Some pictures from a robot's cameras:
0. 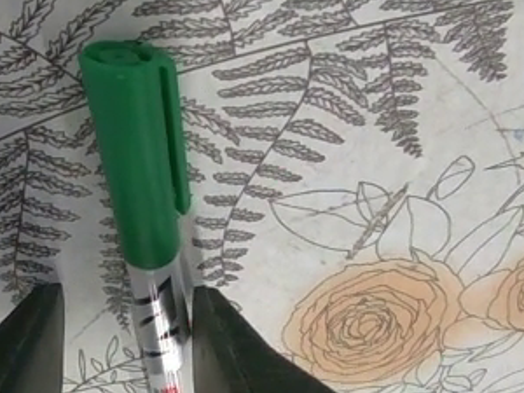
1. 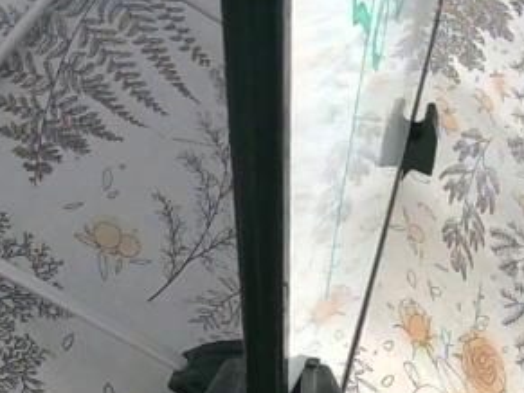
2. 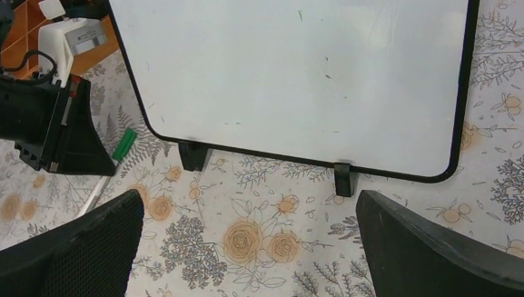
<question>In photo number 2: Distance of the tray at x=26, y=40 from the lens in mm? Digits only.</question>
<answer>579</answer>
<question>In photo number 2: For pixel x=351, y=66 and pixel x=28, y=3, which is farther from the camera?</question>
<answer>pixel x=28, y=3</answer>
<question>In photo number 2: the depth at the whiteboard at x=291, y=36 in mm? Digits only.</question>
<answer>284</answer>
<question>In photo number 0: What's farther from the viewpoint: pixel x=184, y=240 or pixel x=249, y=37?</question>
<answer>pixel x=184, y=240</answer>
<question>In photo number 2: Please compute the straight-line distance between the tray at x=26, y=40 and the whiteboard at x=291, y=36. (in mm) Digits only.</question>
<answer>485</answer>
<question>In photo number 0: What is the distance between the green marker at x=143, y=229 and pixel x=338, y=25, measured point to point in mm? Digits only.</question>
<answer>48</answer>
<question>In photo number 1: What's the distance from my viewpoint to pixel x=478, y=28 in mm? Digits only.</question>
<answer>483</answer>
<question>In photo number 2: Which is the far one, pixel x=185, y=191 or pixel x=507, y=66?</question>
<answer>pixel x=185, y=191</answer>
